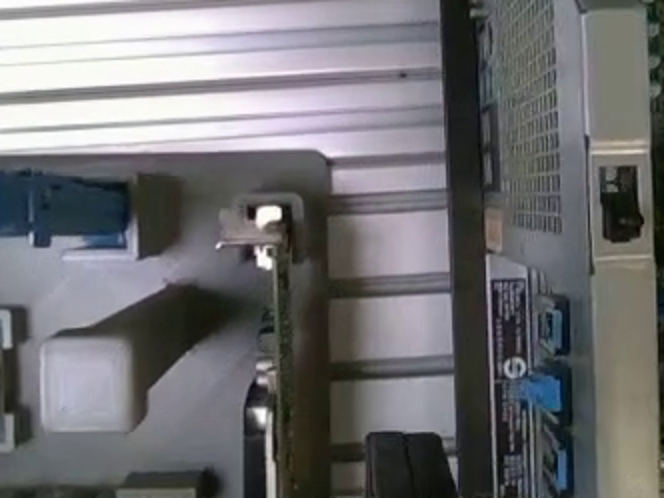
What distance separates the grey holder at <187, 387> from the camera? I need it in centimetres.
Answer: 37.3 cm
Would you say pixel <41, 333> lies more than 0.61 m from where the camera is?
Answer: no
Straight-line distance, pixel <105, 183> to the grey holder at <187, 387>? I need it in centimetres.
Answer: 10.9 cm
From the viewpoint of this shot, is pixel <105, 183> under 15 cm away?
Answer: no
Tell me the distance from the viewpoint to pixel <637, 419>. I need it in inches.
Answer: 7.9 in
